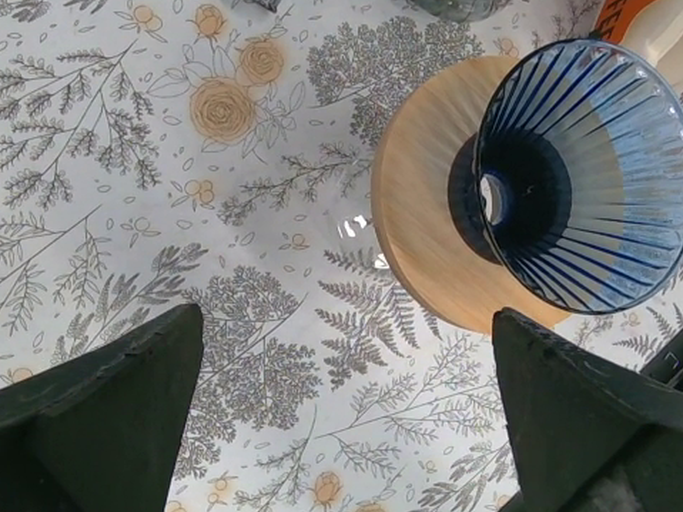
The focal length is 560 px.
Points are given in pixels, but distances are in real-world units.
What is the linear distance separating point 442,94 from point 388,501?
0.894 feet

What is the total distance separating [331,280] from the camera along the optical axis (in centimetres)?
36.2

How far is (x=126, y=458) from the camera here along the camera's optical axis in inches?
3.99

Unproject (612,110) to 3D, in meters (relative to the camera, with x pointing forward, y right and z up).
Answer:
(0.210, 0.104, 0.056)

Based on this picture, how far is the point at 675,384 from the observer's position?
0.450m

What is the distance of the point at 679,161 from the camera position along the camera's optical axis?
204 mm

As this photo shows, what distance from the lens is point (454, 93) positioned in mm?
228

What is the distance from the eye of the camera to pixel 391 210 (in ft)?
0.720

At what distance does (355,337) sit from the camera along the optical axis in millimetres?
366

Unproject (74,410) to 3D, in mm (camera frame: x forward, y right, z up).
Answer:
(83, -40, -23)

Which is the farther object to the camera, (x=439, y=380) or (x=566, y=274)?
(x=439, y=380)

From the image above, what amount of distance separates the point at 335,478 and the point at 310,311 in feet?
0.361

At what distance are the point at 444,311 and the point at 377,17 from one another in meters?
0.237

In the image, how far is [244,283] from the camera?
0.346 m

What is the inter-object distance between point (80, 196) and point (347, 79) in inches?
7.11

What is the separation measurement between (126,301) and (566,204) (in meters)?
0.245

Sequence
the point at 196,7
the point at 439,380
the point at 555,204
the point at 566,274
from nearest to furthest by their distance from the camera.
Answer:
the point at 566,274 < the point at 555,204 < the point at 196,7 < the point at 439,380

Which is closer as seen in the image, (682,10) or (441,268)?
(441,268)

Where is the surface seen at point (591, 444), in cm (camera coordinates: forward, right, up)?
(8.8, 4.0, -3.0)

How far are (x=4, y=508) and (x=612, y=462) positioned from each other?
0.267ft

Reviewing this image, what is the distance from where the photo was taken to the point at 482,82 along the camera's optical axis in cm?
23.1

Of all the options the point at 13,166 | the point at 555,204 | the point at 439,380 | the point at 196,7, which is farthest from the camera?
the point at 439,380

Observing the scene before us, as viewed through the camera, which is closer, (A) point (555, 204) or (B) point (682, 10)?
(A) point (555, 204)
